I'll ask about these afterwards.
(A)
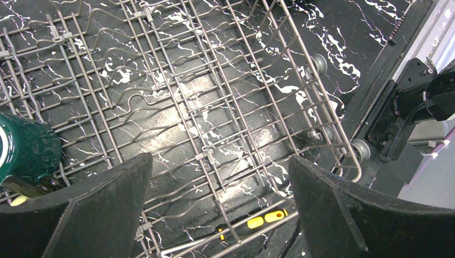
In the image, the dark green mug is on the left.
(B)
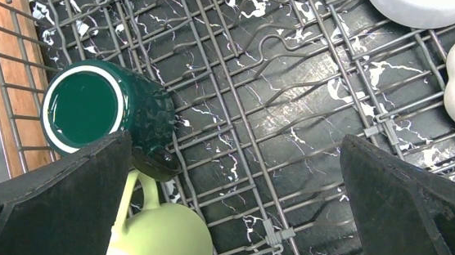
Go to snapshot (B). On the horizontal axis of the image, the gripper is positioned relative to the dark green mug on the right.
